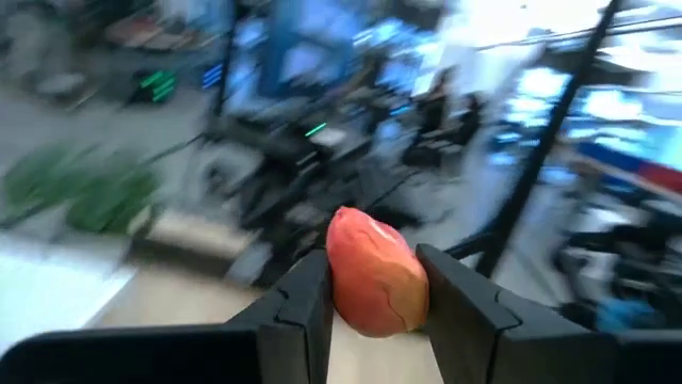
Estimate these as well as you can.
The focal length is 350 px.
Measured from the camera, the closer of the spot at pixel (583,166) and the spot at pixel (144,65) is the spot at pixel (583,166).
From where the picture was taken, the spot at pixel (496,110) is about 3.69 m away.
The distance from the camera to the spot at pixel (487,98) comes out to 3.70 m.
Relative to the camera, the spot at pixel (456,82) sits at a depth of 3.78 m.
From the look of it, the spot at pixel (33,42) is 3.50 m from the camera.
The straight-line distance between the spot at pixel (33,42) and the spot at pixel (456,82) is 4.44 m.
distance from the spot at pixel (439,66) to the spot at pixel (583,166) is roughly 1.75 m
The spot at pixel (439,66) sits 3.77 m from the camera.
